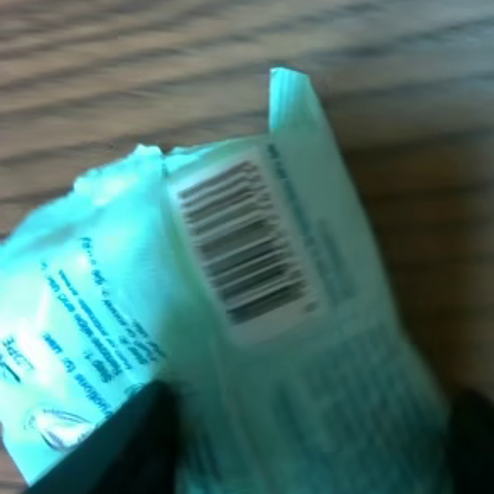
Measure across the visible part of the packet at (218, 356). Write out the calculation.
True size ≈ 7.4 cm
Opposite edges: (7, 448), (388, 283)
Size in the image = √((388 − 7)² + (448 − 283)²) = 415 px
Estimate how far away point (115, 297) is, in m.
0.09
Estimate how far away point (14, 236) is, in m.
0.10
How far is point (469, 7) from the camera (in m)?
0.10
